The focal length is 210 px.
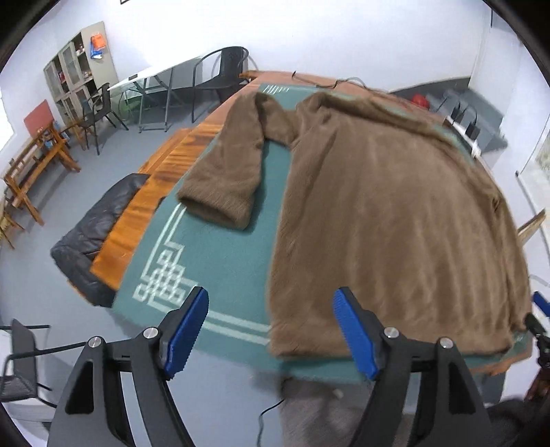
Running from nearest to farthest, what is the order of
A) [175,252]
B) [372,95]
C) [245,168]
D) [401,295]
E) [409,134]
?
[401,295] < [175,252] < [245,168] < [409,134] < [372,95]

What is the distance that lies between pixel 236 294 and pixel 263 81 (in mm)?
723

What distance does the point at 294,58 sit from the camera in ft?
4.782

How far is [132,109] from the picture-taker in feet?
6.266

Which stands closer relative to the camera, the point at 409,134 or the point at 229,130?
the point at 229,130

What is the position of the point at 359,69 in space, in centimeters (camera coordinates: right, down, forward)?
(81.4, -150.0, 137.8)

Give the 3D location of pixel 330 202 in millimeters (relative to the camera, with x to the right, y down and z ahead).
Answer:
(83, -43, 284)

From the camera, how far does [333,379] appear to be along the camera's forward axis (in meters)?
0.173

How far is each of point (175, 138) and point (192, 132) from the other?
633mm

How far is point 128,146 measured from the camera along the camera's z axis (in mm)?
1662

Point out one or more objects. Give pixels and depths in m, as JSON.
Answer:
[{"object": "green mat", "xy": [220, 248], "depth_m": 0.256}]

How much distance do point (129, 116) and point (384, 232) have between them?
3034mm

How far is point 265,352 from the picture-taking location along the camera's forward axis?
0.625ft

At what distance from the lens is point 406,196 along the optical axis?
0.963 feet

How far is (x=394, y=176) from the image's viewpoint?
318 mm

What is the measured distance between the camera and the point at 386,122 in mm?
426

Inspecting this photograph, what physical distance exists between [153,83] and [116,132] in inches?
33.05

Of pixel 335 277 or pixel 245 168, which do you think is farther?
pixel 245 168
